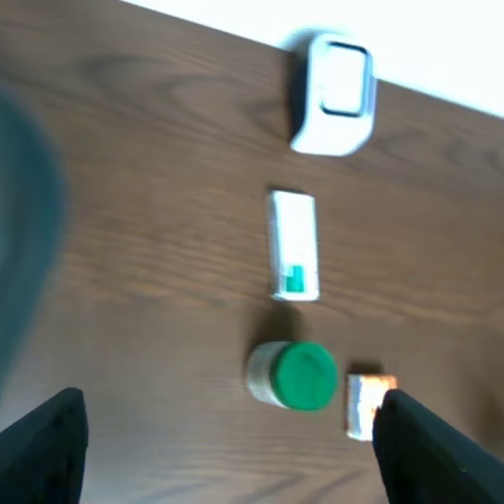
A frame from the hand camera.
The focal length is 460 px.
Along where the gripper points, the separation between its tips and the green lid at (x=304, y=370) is 27cm.
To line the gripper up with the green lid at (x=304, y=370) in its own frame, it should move 7cm to the right and 22cm down.
